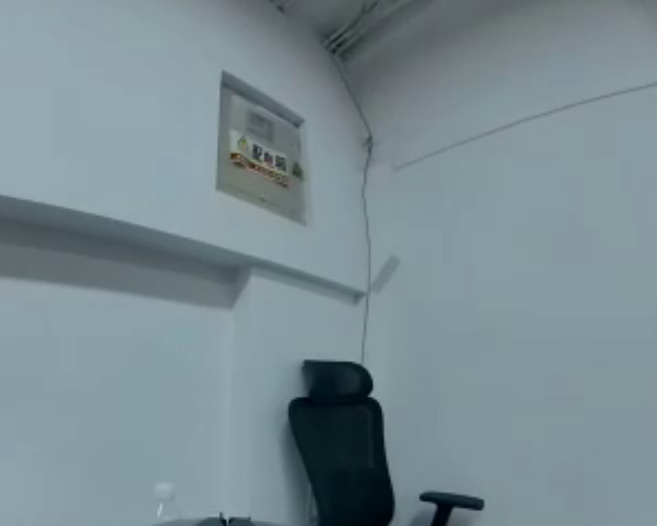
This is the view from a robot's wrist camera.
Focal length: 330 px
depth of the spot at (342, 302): 1.49 meters
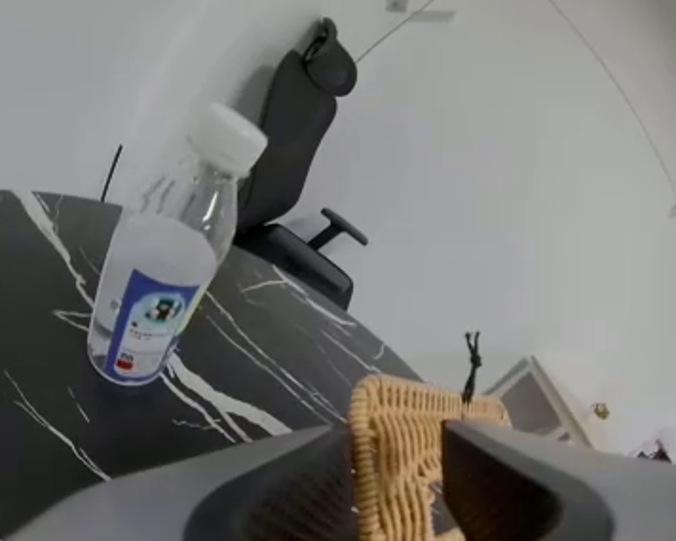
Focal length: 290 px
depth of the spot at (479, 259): 1.29 meters
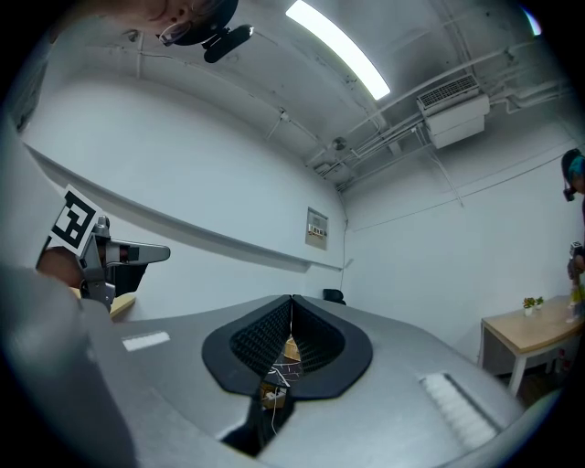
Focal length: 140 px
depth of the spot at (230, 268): 1.22 meters
